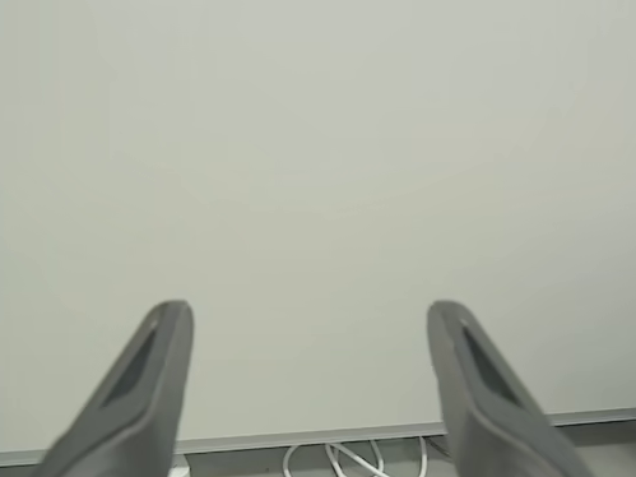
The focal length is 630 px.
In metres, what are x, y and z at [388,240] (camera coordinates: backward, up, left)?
(-0.704, -0.002, -0.079)

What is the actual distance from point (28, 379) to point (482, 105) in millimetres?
586

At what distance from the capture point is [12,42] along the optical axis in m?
0.578

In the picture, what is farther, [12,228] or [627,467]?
[627,467]

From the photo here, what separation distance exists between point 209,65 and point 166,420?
56.2 centimetres

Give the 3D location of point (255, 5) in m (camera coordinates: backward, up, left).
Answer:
(-0.598, 0.218, 0.059)

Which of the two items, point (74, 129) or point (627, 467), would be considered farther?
point (627, 467)

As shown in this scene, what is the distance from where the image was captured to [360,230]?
27.32 inches

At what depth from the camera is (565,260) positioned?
2.459 feet

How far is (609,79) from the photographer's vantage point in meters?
0.674

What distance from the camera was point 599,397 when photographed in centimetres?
83.9

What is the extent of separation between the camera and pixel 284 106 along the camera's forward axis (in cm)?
63.5

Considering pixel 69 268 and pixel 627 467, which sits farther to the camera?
pixel 627 467

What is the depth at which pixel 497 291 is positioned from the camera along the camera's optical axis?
0.751m

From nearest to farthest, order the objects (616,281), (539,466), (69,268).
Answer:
(539,466) < (69,268) < (616,281)

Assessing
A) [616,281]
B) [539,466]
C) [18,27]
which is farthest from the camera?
[616,281]

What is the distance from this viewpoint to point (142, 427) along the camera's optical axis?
3.18 inches

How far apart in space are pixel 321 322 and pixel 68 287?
282 millimetres

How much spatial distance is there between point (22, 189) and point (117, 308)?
0.516 feet

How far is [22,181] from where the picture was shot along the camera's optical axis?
2.044 feet

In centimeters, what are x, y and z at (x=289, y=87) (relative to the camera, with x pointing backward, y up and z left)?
(-62.9, 15.0, 2.8)

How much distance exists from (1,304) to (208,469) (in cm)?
34.9

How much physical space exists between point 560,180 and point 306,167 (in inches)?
11.50
